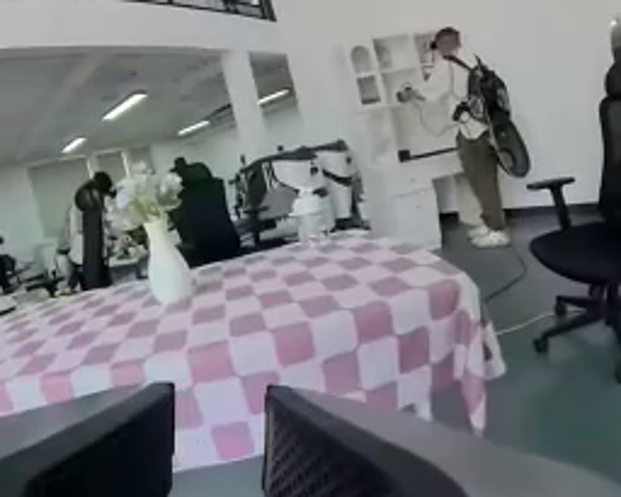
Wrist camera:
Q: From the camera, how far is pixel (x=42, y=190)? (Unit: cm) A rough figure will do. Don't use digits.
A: four hundred seventy centimetres
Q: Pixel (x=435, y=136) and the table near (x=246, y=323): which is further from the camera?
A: pixel (x=435, y=136)
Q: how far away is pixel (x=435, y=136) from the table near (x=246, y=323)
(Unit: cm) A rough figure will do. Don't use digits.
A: three hundred five centimetres
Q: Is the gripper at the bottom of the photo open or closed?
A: The gripper is open, with a visible gap between its two jaws.
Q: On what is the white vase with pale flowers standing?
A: The white vase is standing on the table covered with a checkered cloth.
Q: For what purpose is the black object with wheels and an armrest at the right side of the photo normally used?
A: It is an office chair, which is normally used for sitting at a desk.
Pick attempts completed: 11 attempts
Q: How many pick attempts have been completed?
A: 11 attempts
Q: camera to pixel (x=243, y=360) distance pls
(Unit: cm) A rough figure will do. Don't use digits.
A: fifty-eight centimetres
